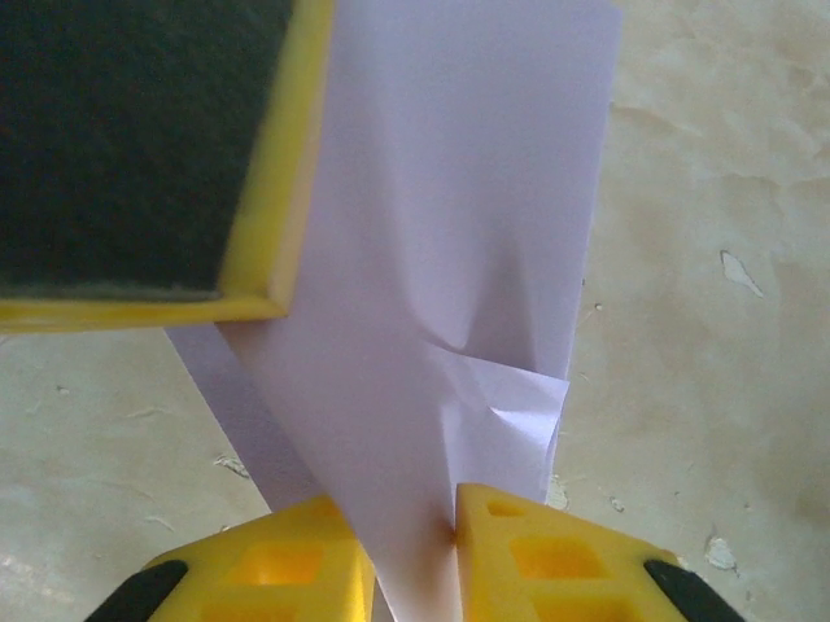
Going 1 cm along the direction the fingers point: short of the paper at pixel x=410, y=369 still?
yes
